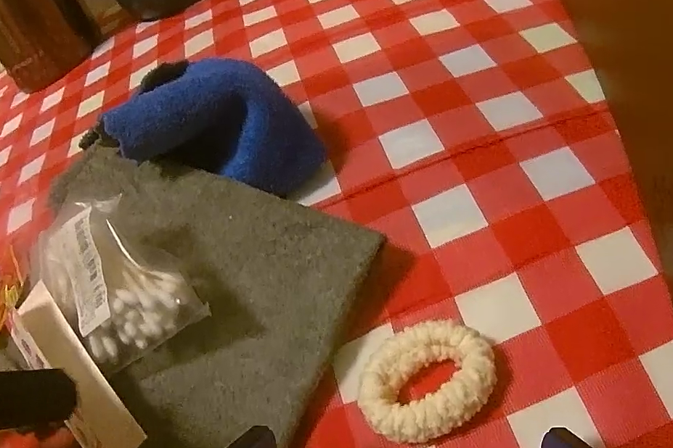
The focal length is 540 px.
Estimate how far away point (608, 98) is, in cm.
25.0
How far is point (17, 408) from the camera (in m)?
0.135
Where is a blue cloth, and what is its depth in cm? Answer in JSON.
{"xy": [221, 117], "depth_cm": 22.5}
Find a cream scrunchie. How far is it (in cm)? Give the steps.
Position in the image: (427, 343)
Endpoints: (365, 416), (489, 343)
Size in the image = √((489 − 365)² + (416 − 343)²) = 144 px
Physical size ≈ 5.0 cm
Depth = focal length × physical size ÷ size in the image = 540 × 5.0 ÷ 144 = 18.8 cm
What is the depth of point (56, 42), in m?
0.404
